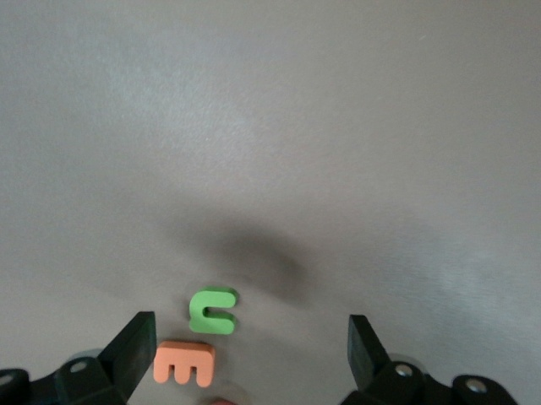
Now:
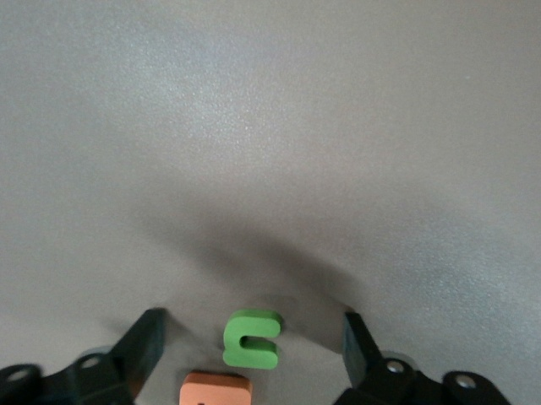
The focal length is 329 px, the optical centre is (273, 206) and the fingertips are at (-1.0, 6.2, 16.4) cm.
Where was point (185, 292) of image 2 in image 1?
[159, 273]
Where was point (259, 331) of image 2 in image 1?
[218, 302]
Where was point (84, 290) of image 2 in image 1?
[75, 273]
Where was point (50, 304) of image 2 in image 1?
[46, 285]
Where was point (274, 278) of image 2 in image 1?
[230, 260]
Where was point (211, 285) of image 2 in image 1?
[181, 267]
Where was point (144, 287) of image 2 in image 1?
[125, 269]
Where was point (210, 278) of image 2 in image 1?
[181, 262]
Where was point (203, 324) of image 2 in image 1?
[173, 297]
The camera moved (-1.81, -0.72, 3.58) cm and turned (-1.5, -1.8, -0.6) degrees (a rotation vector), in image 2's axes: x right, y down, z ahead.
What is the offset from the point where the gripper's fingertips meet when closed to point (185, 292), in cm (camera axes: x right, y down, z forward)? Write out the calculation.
Same point in image 1: (159, 273)
Lens distortion: small
With the camera's turn undone = (159, 273) rotated by (1.5, 1.8, 0.6) degrees = (170, 262)
Disparity in y = 262 − 292 = -30 px
Pixels from centre = 262 − 206 = 56 px
Depth = (focal length × move down − pixels from centre × move ahead) ÷ disparity = (329 × (-0.72) − 56 × 3.58) ÷ (-30) = (-236.88 − 200.48) ÷ (-30) = -437.36 ÷ (-30) = 14.6 cm
Right of the camera = (x − centre x) × depth ÷ focal length = (185 − 273) × 14.6 ÷ 329 = -3.9 cm
Down from the camera = (y − centre y) × depth ÷ focal length = (292 − 206) × 14.6 ÷ 329 = 3.8 cm
From the fingertips = (right, down, depth) − fingertips = (-3.9, 3.8, 14.6) − (-1.0, 6.2, 16.4) = (-2.9, -2.4, -1.8) cm
Between the fingers? no
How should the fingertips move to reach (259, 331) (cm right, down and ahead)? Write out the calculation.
Same point in image 1: (218, 302)
Lens distortion: small
With the camera's turn undone = (218, 302) rotated by (1.5, 1.8, 0.6) degrees = (228, 292)
Disparity in y = 292 − 331 = -39 px
Pixels from centre = 292 − 206 = 86 px
Depth = (focal length × move down − pixels from centre × move ahead) ÷ disparity = (329 × (-0.72) − 86 × 3.58) ÷ (-39) = (-236.88 − 307.88) ÷ (-39) = -544.76 ÷ (-39) = 14.0 cm
Right of the camera = (x − centre x) × depth ÷ focal length = (259 − 273) × 14.0 ÷ 329 = -0.6 cm
Down from the camera = (y − centre y) × depth ÷ focal length = (331 − 206) × 14.0 ÷ 329 = 5.3 cm
From the fingertips = (right, down, depth) − fingertips = (-0.6, 5.3, 14.0) − (-1.0, 6.2, 16.4) = (0.4, -0.9, -2.4) cm
Between the fingers? maybe
